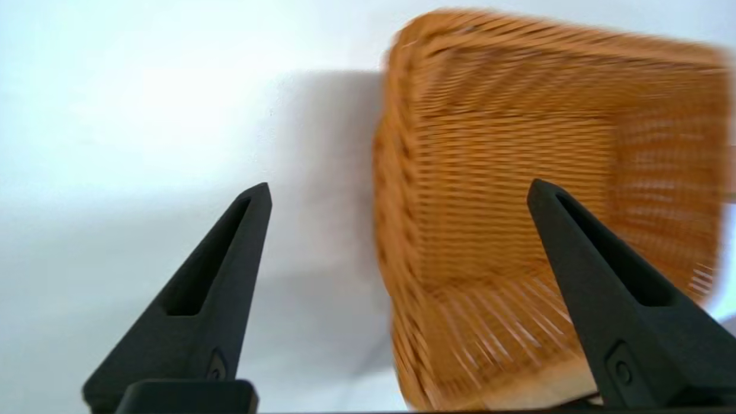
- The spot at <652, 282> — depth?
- 0.081 m.
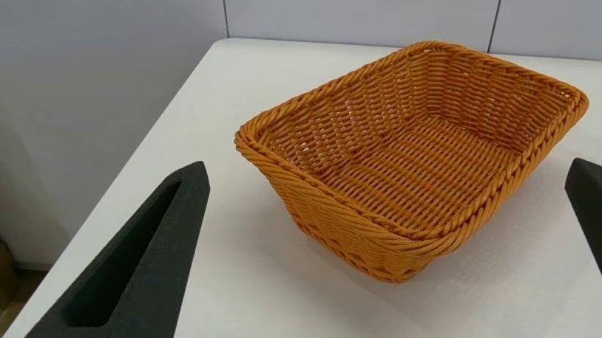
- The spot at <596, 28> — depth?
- 0.655 m.
